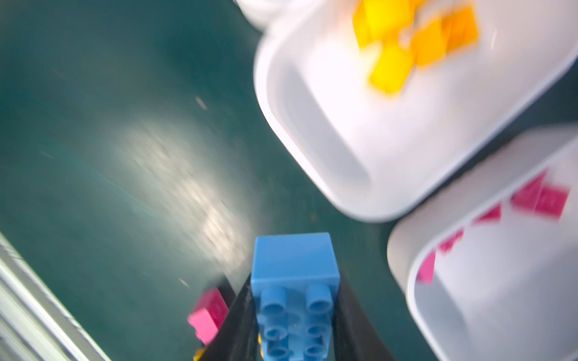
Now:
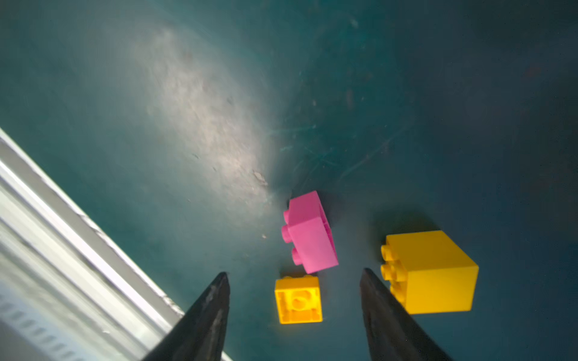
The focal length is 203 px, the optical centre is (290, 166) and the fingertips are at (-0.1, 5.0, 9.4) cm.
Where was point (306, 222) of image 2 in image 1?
[199, 311]
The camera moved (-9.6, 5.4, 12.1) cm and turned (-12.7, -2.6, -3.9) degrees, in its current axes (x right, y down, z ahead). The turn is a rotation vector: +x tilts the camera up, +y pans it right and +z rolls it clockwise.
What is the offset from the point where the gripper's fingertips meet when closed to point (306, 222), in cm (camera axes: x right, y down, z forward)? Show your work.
Match in image 1: (199, 311)
Lens distortion: small
Without the rotation = (199, 311) rotated by (12.7, 2.6, 3.9) degrees = (212, 245)
Shift in x = 212 - 306 = -94 px
Pixels from centre = 212 - 290 = -78 px
Depth = (focal length × move right - pixels from centre × move ahead) / shift = (203 × (-9.6) - (-78) × 12.1) / (-94) = (-1948.8 - (-943.8)) / (-94) = -1005 / (-94) = 10.7 cm
Right of the camera ≈ 0.9 cm
Down from the camera ≈ 2.7 cm
Offset = (right, down, depth) - fingertips = (0.9, 2.7, 10.7) - (-0.1, 5.0, 9.4) = (1.0, -2.3, 1.3) cm
Is that point where the fingertips would close? no
